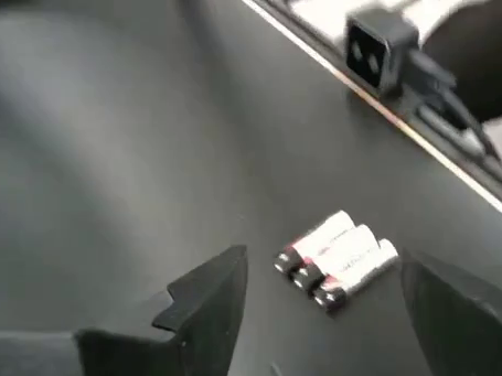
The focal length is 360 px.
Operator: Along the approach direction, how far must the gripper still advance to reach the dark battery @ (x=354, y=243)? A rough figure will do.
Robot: Approximately 0.10 metres.
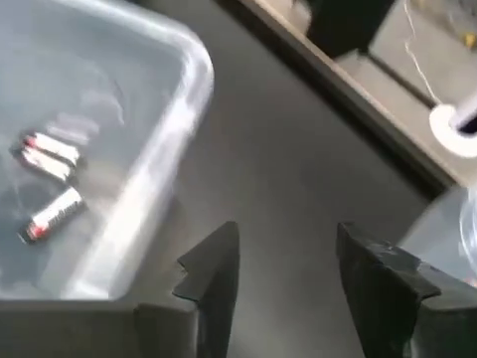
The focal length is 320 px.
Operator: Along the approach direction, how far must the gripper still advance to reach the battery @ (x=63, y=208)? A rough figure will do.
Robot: Approximately 0.14 metres.
